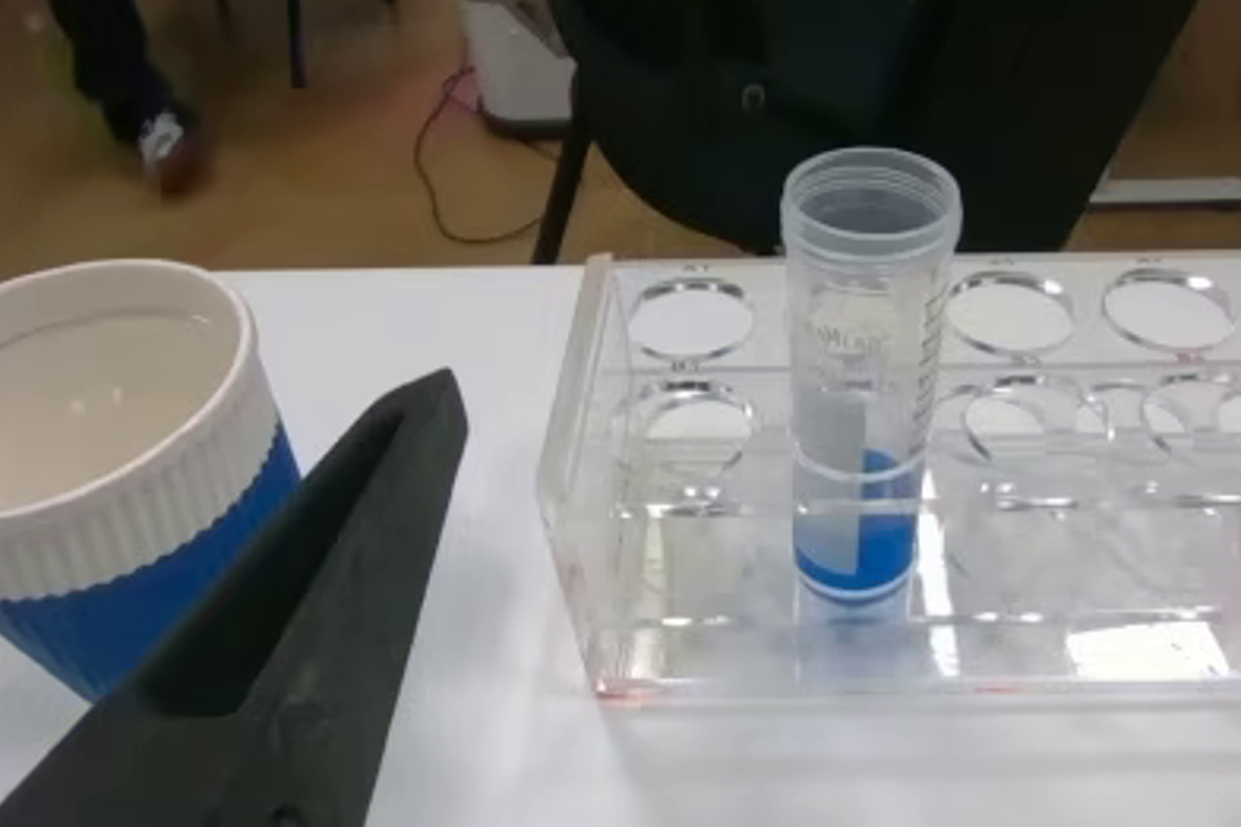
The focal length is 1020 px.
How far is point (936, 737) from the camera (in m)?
0.233
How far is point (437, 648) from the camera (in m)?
0.253
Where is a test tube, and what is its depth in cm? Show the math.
Pixel: (873, 203)
Edge pixels: (791, 377), (936, 377)
Apparent size = 936 - 791 = 145 px
Real size ≈ 2.6 cm
Distance from the camera = focal length · real size / apparent size = 1020 · 2.6 / 145 = 18.3 cm
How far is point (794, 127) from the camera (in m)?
0.800
